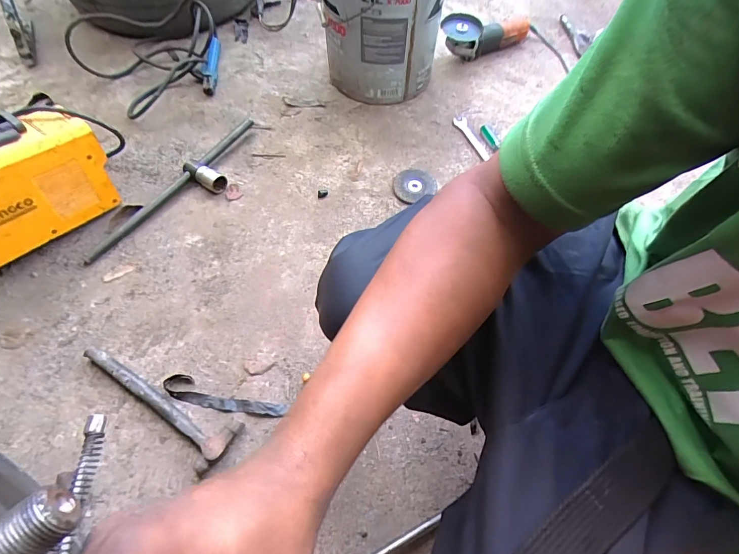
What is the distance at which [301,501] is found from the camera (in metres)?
0.178

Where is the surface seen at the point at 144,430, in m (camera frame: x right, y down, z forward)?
(-0.349, 0.238, 0.625)

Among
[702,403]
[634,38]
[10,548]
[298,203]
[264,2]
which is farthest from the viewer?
[264,2]

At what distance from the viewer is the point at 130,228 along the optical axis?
0.795m

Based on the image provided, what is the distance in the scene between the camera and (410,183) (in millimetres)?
866

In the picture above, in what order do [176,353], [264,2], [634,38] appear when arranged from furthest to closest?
[264,2]
[176,353]
[634,38]

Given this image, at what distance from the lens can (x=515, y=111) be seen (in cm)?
98.2

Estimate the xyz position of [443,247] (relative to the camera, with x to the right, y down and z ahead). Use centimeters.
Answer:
(4.8, -1.9, 25.0)

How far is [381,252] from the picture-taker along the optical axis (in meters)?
0.347

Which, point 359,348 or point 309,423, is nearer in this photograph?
point 309,423

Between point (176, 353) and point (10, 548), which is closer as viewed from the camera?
point (10, 548)

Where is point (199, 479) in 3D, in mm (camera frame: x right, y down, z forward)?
(-248, 295, 587)

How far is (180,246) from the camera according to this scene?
793 millimetres

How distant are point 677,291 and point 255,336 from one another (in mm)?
613

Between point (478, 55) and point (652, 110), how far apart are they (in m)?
1.020

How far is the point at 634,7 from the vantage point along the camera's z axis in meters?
0.185

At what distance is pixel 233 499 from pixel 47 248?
0.846 meters

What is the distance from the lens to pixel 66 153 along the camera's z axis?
0.689 meters

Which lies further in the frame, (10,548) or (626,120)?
(626,120)

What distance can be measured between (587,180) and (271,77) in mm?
1031

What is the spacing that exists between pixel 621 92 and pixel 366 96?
90.4cm

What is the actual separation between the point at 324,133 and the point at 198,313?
0.518 metres

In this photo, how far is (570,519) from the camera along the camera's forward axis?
285 mm
